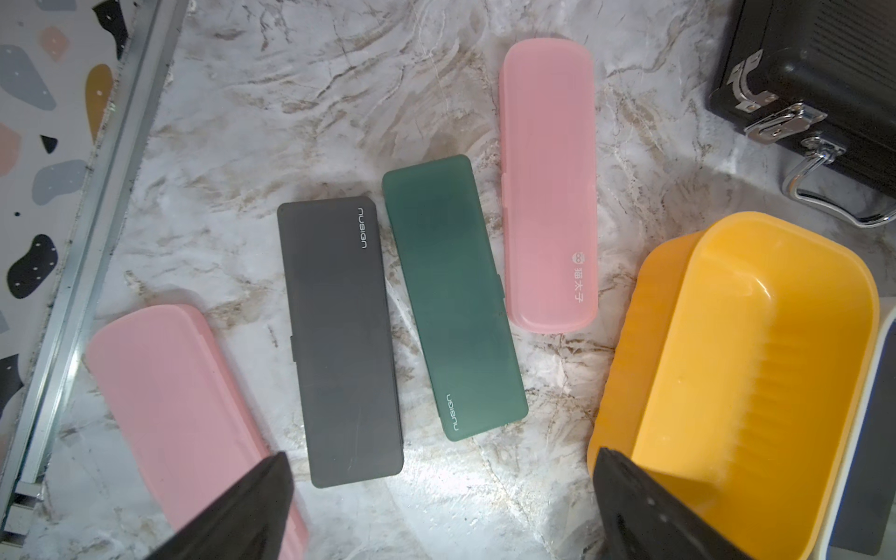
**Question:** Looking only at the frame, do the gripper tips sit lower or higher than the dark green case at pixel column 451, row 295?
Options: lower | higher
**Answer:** lower

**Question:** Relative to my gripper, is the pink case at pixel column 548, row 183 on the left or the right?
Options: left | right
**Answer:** right

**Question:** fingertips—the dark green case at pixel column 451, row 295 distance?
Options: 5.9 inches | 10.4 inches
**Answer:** 5.9 inches

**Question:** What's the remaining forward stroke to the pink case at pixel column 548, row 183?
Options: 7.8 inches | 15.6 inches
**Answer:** 7.8 inches

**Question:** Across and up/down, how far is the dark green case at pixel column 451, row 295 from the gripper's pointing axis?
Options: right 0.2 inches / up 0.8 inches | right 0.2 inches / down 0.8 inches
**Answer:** right 0.2 inches / down 0.8 inches

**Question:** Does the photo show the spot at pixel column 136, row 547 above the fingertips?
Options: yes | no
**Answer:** no

